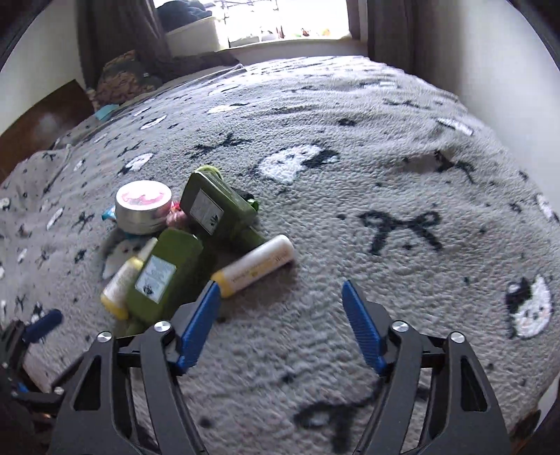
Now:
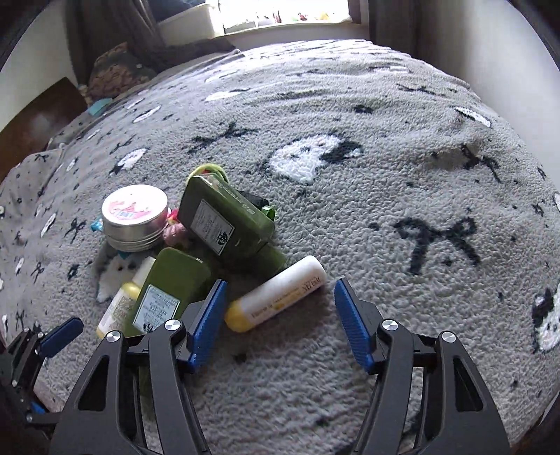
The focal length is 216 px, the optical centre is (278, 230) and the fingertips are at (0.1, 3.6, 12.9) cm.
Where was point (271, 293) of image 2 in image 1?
[248, 263]
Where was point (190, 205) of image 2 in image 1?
[190, 195]
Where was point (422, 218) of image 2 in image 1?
[386, 210]
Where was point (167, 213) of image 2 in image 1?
[170, 205]
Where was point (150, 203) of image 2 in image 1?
[157, 195]
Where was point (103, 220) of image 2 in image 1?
[116, 206]
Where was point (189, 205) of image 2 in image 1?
[189, 196]
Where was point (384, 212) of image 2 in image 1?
[351, 206]
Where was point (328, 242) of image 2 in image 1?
[300, 228]
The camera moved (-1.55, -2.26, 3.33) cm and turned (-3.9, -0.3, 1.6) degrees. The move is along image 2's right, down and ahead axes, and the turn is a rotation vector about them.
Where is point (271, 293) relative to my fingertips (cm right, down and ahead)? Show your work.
In image 1: (248, 263)
Lens distortion: small
With the camera's turn undone = (248, 263) rotated by (3.9, 0.3, -1.6) degrees = (250, 249)
Disparity in y = 249 − 293 = -44 px
Pixels from centre = 249 − 230 = 19 px
Depth = (focal length × move down − pixels from centre × move ahead) ÷ disparity = (216 × (-2.26) − 19 × 3.33) ÷ (-44) = (-488.16 − 63.27) ÷ (-44) = -551.43 ÷ (-44) = 12.5 cm
Right of the camera ≈ -0.5 cm
Down from the camera ≈ 3.8 cm
Offset = (right, down, depth) − fingertips = (-0.5, 3.8, 12.5) − (0.1, 3.6, 12.9) = (-0.6, 0.2, -0.4) cm
Between the fingers? yes
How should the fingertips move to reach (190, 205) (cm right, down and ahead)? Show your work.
In image 1: (190, 195)
Lens distortion: small
With the camera's turn undone = (190, 195) rotated by (3.9, 0.3, -1.6) degrees = (189, 182)
Disparity in y = 182 − 205 = -23 px
Pixels from centre = 182 − 230 = -48 px
Depth = (focal length × move down − pixels from centre × move ahead) ÷ disparity = (216 × (-2.26) − (-48) × 3.33) ÷ (-23) = (-488.16 − (-159.84)) ÷ (-23) = -328.32 ÷ (-23) = 14.3 cm
Right of the camera ≈ -6.2 cm
Down from the camera ≈ -1.7 cm
Offset = (right, down, depth) − fingertips = (-6.2, -1.7, 14.3) − (0.1, 3.6, 12.9) = (-6.3, -5.3, 1.4) cm
Between the fingers? no
